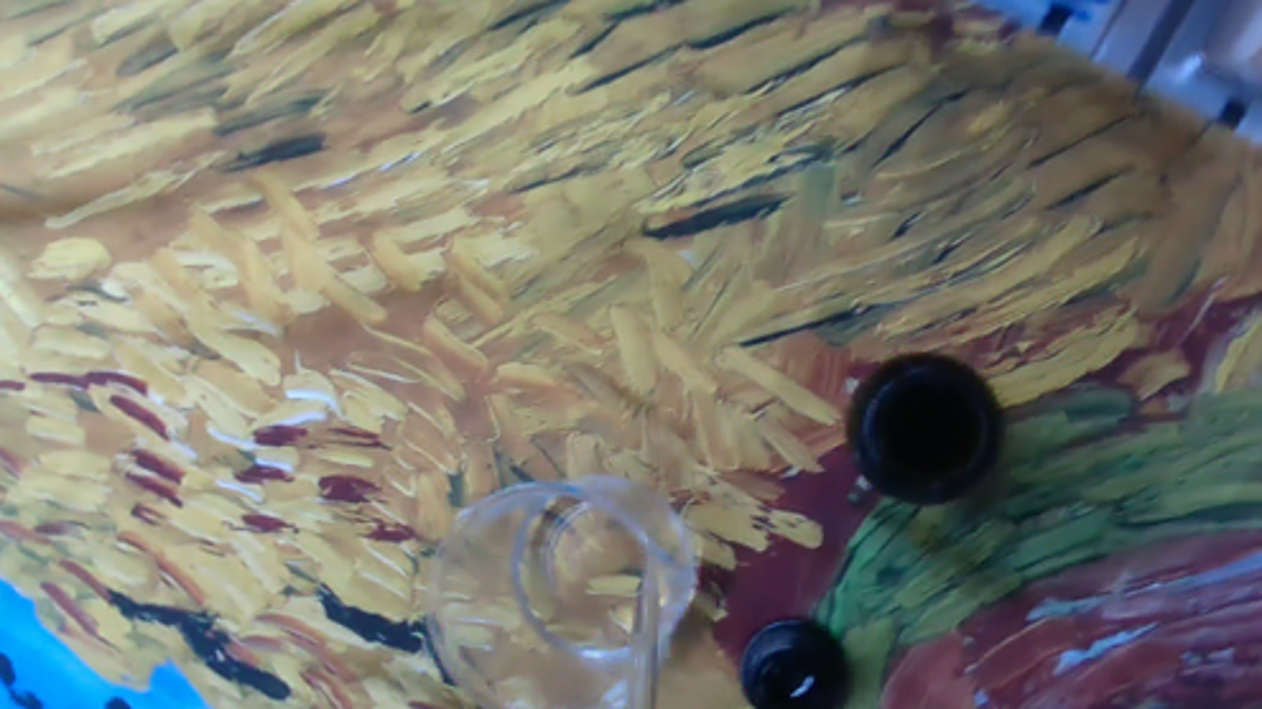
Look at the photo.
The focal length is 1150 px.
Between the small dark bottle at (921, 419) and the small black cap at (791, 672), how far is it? Approximately 136 mm.
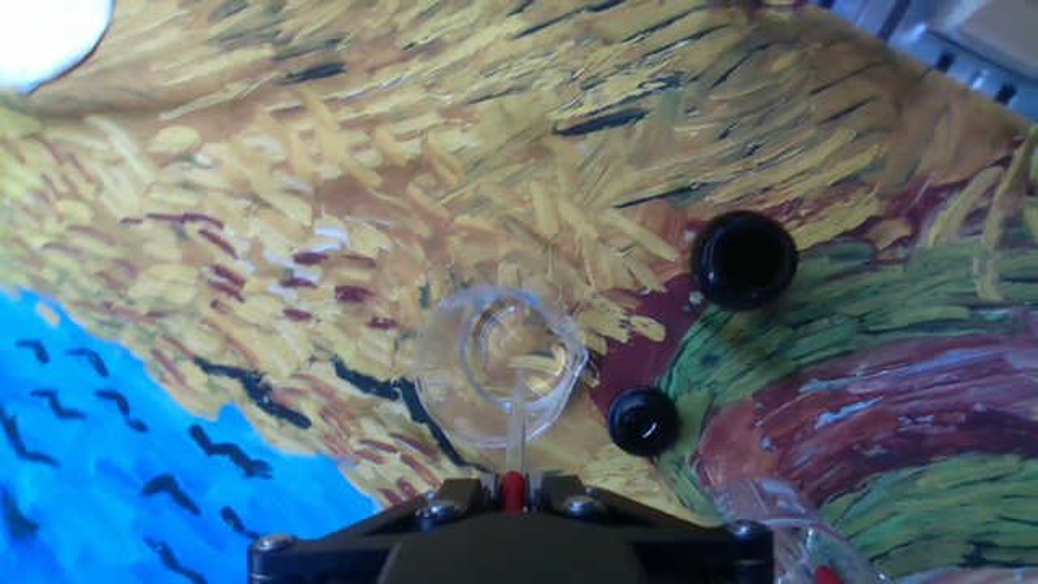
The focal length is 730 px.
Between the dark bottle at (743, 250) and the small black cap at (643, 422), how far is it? Approximately 138 mm.
